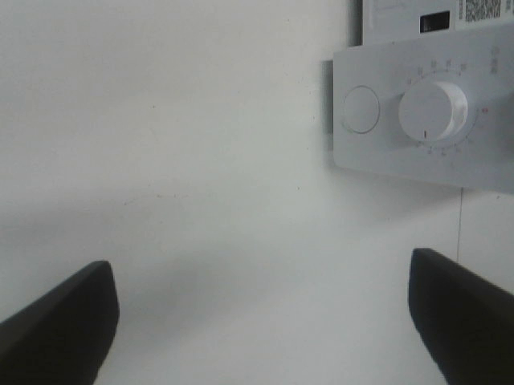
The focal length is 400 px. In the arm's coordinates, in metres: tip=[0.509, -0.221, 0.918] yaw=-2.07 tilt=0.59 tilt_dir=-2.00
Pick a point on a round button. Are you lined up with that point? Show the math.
Round button: pixel (361, 108)
Going straight down, the gripper lands at: (105, 159)
Error right in the image ≈ 0.181 m
Error up in the image ≈ 0.021 m
Image right, in the arm's axes = (cos(yaw), sin(yaw)) = (cos(-2.07), sin(-2.07)) = (-0.479, -0.878)
Image up, in the arm's axes = (-sin(yaw), cos(yaw)) = (0.878, -0.479)
Move = error right × image right + error up × image up = 0.181 × (-0.479, -0.878) + 0.021 × (0.878, -0.479) = (-0.068, -0.169) m
Goal = tip + move = (0.509, -0.221) + (-0.068, -0.169) = (0.441, -0.390) m
Length of the move = √((-0.068)² + (-0.169)²) = 0.182 m
Lined up (within 0.02 m)? 0.182 ≥ 0.02, so no
